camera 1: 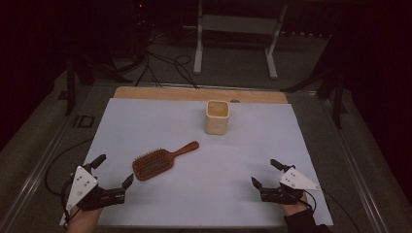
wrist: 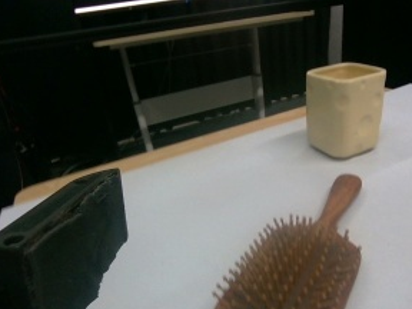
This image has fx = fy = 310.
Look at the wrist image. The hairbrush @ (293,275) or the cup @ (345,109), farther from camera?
The cup is further away.
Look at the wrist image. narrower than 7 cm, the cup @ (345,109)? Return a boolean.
False
